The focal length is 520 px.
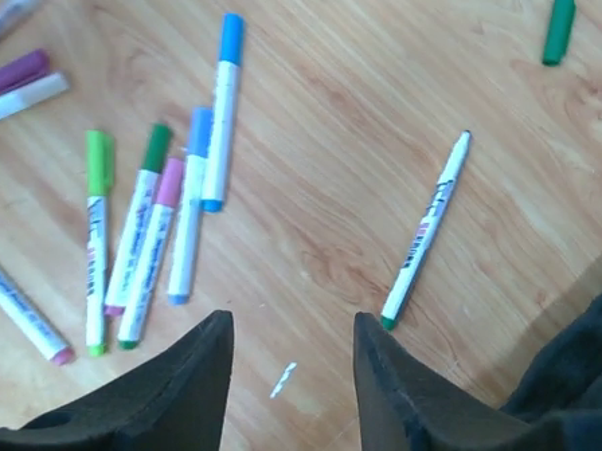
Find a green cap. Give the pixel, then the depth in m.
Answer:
(558, 27), 0.314 m

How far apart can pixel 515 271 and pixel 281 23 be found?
213 millimetres

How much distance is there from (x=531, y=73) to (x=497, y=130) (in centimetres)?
4.1

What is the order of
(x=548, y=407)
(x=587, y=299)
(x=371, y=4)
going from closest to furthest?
(x=548, y=407)
(x=587, y=299)
(x=371, y=4)

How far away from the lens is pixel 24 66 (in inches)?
13.39

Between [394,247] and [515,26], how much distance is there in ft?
0.511

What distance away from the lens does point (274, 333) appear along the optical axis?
32.4 centimetres

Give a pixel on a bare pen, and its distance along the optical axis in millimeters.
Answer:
[423, 231], 313 millimeters

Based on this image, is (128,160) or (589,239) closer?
(589,239)

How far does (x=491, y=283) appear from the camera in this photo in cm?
31.5

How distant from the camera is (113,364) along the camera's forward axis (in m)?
0.331

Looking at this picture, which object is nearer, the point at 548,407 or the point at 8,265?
the point at 548,407

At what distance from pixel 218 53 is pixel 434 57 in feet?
0.446

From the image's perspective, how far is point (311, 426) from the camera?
318 mm

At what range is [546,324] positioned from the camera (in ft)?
1.016

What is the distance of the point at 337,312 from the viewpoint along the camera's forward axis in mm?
321

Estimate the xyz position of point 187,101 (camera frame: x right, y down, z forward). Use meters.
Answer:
(-0.072, -0.079, 0.340)

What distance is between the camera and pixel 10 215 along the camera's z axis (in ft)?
1.131

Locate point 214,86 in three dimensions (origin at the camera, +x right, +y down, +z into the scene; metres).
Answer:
(-0.055, -0.088, 0.339)
